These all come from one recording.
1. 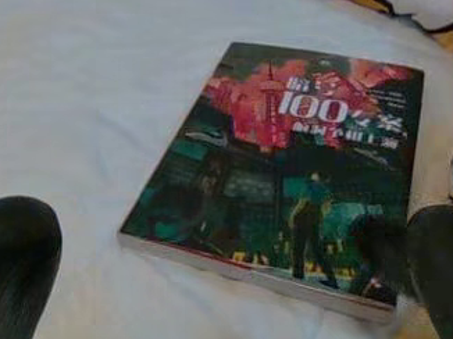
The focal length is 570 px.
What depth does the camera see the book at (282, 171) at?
12.8 inches

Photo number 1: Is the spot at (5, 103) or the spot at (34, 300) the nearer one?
the spot at (34, 300)

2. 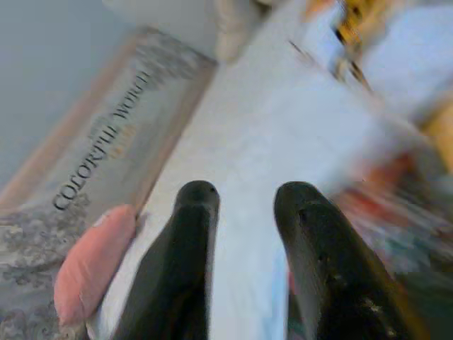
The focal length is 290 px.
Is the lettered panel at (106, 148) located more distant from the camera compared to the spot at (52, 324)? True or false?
true

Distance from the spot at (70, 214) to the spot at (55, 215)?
1.8 inches

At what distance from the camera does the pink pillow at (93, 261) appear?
31.9 inches

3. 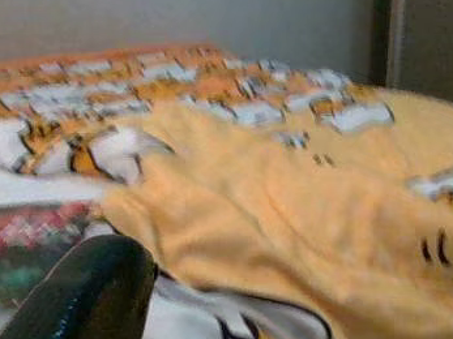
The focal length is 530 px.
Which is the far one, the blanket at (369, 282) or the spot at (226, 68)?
the spot at (226, 68)

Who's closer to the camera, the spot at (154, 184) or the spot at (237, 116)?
the spot at (154, 184)

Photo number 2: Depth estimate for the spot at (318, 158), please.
11.6 inches

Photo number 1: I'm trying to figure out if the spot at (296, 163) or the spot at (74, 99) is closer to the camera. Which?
the spot at (296, 163)

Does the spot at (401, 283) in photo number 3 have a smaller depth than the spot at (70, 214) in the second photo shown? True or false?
true

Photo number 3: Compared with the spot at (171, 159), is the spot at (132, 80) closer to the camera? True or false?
false

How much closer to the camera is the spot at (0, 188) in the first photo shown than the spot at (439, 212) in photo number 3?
4.2 inches

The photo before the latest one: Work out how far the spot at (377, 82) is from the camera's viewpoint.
7.9 inches

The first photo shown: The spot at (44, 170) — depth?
13.3 inches

